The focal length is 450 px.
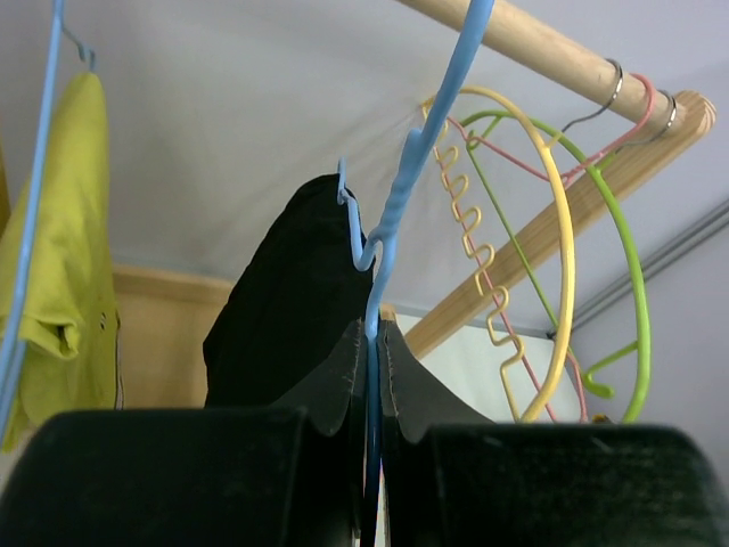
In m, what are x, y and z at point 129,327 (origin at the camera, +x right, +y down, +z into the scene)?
(-0.339, 0.075, 0.621)

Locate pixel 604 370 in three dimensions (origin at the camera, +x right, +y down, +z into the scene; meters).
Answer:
(0.536, 0.221, 1.011)

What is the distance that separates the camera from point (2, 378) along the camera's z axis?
211mm

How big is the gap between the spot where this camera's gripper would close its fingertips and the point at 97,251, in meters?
0.258

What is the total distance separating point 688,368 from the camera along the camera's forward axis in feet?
2.828

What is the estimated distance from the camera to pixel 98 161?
0.348 m

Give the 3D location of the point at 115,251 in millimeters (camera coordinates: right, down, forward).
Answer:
(-401, -36, 695)

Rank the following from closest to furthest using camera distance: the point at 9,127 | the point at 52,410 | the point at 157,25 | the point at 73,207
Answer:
the point at 73,207 → the point at 52,410 → the point at 157,25 → the point at 9,127

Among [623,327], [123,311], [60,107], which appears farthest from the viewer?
[623,327]

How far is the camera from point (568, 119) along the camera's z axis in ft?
2.073

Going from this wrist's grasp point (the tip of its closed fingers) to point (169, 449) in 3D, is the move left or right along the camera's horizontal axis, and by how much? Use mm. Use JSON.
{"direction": "left", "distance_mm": 16}

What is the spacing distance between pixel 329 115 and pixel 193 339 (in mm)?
376

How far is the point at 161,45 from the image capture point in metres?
0.476

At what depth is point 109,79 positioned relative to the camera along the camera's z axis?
495 millimetres

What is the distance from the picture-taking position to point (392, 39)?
510 mm

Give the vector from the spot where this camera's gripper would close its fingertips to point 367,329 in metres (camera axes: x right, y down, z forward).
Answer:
(-0.002, -0.003, -0.017)

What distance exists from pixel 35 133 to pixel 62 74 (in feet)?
0.307

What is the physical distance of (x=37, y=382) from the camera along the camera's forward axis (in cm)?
27.9

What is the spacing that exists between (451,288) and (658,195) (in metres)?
0.414

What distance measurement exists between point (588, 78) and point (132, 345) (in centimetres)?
61.4

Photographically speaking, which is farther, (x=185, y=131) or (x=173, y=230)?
(x=173, y=230)

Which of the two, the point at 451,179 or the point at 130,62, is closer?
the point at 130,62

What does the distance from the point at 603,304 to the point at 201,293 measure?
2.850 ft

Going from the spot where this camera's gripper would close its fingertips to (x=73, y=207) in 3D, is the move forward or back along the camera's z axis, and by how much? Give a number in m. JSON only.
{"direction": "forward", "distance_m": 0.137}

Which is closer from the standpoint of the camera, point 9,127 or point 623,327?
point 9,127

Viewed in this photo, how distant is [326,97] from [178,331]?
0.393 metres

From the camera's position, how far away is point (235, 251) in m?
0.738
